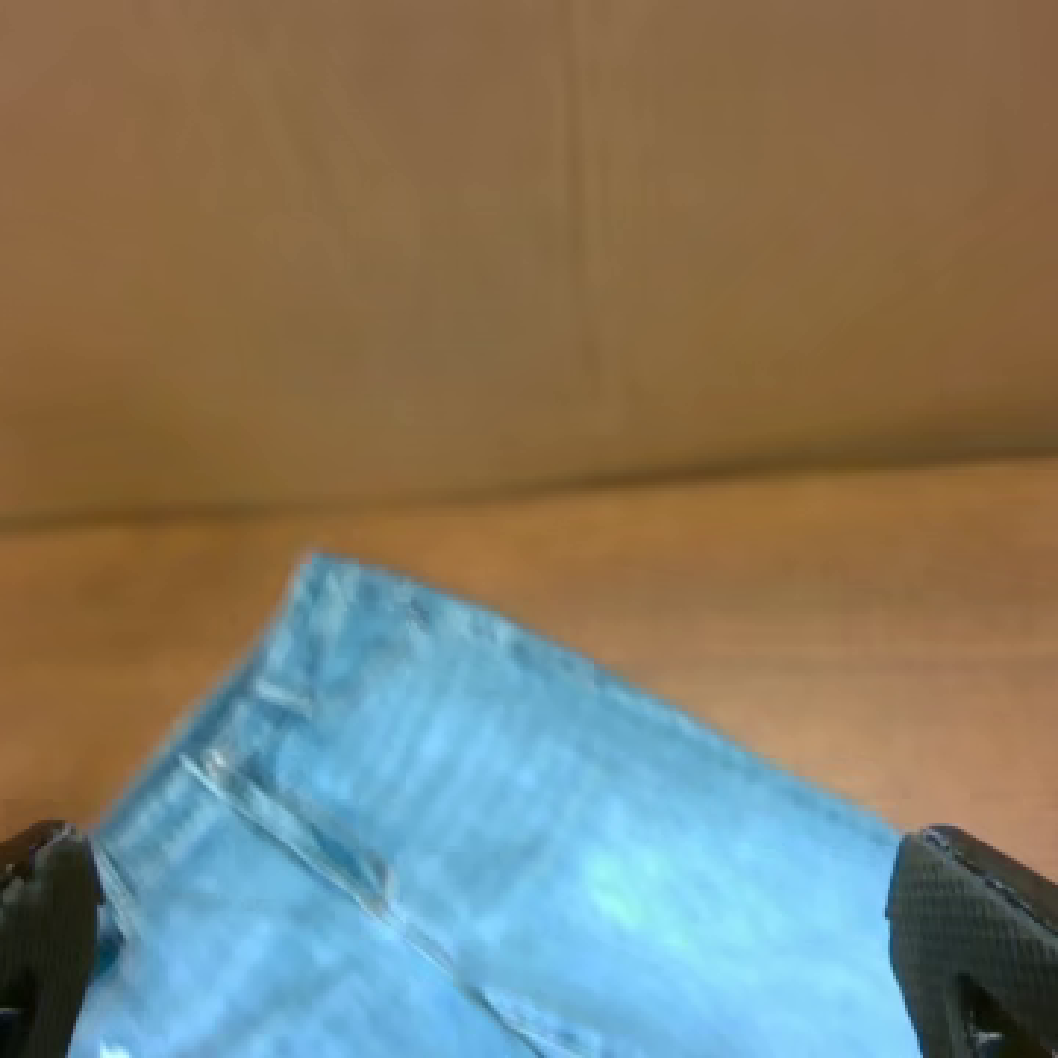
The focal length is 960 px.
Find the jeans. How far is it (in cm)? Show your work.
Pixel: (451, 856)
Endpoints: (118, 807), (843, 804)
Apparent size = √((843 − 118)² + (807 − 804)²) = 725 px
True size ≈ 49.8 cm
Depth = focal length × true size ÷ apparent size = 960 × 49.8 ÷ 725 = 65.9 cm
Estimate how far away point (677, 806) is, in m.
0.609
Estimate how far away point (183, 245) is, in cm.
56.9
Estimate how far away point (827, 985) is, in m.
0.530
